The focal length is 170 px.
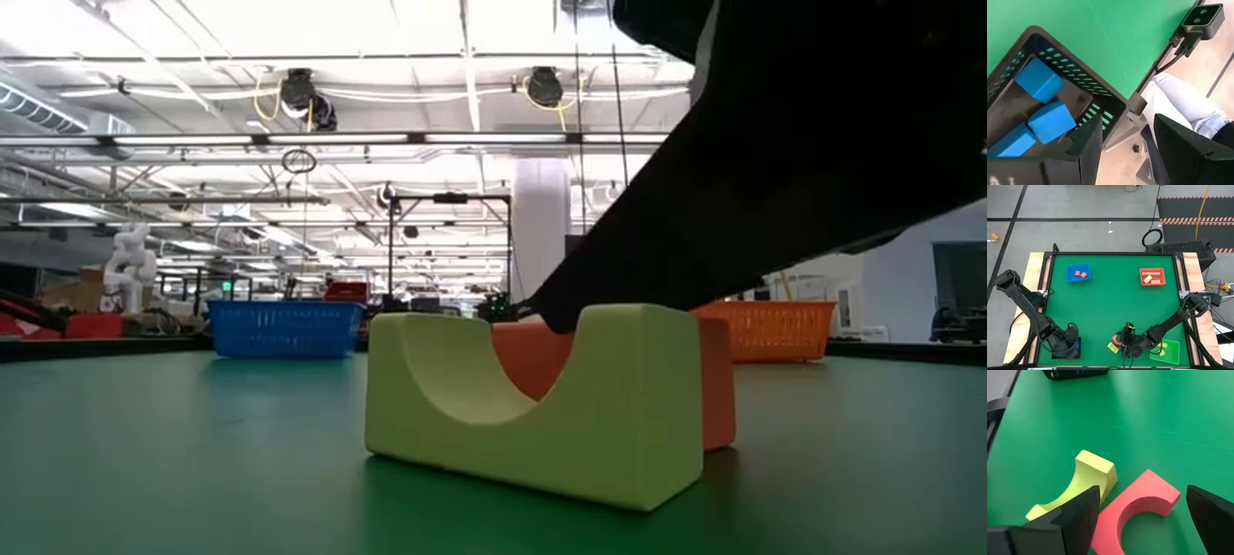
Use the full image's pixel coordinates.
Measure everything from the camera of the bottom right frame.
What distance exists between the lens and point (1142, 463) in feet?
0.498

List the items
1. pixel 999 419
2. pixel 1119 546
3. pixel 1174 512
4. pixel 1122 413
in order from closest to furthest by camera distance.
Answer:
1. pixel 1119 546
2. pixel 1174 512
3. pixel 1122 413
4. pixel 999 419

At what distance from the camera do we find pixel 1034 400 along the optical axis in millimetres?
223

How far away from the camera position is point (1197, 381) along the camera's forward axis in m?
0.211

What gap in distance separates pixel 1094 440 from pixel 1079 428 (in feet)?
0.082

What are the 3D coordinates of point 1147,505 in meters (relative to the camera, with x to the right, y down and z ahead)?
(0.026, 0.029, 0.111)

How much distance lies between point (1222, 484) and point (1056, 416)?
187 millimetres

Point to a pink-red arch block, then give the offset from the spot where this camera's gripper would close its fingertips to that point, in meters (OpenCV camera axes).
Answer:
[1133,508], offset (-0.005, 0.013, 0.004)

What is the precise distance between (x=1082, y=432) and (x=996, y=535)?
0.153 metres

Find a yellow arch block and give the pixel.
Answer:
(1077, 491)

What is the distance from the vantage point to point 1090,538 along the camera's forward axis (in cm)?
8.8

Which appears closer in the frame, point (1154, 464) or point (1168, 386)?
point (1154, 464)

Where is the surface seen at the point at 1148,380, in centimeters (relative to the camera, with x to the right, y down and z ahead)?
(5.2, -11.2, 22.2)

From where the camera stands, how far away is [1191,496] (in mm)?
94

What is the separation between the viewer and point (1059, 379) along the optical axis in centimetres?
23.9

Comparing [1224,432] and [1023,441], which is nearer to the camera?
[1224,432]

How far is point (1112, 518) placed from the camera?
3.76 inches

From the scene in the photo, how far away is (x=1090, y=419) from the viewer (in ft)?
0.629

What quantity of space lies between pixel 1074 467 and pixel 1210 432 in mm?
141
